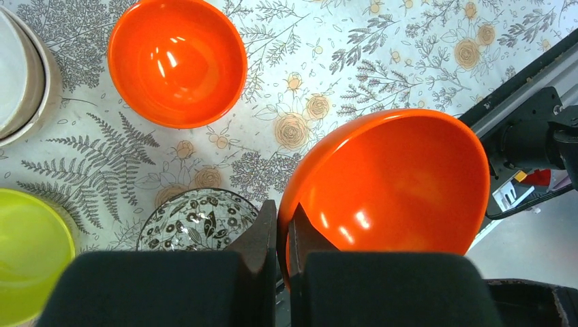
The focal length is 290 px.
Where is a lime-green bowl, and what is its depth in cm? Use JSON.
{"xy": [37, 245], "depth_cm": 26.8}
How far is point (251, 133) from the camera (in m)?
0.32
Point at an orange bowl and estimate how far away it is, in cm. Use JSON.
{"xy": [177, 56], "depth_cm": 27.2}
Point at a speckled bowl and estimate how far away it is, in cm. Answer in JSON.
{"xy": [205, 217], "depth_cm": 30.2}
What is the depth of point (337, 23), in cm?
33.6
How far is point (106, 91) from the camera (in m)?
0.28
